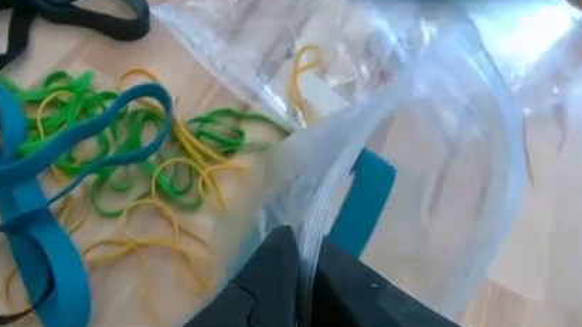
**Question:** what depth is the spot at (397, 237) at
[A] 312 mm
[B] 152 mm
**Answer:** [A]

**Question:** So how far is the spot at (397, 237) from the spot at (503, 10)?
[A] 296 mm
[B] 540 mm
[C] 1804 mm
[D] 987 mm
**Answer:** [A]

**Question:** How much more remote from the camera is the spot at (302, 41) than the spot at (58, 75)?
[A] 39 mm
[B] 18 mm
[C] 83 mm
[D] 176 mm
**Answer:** [C]

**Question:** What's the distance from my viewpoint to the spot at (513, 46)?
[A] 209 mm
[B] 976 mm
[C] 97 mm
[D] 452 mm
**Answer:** [D]

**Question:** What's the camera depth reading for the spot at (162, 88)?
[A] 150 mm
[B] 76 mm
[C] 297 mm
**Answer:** [C]

